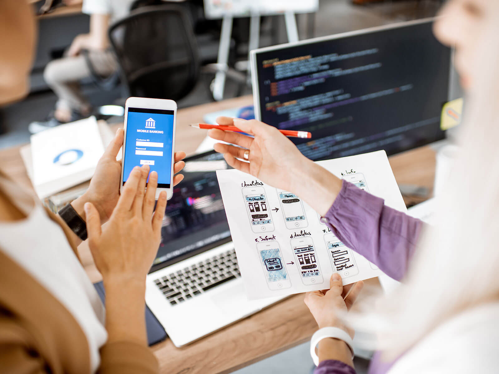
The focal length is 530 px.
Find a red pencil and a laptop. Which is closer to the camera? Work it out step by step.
Red pencil: pixel (239, 130), depth ≈ 77.9 cm
Laptop: pixel (198, 260), depth ≈ 92.4 cm
Depths: 77.9 < 92.4
Answer: red pencil
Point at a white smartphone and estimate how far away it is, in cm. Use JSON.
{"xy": [149, 140], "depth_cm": 80.1}
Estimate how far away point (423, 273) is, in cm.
60.5
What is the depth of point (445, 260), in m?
0.585
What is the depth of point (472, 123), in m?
0.553
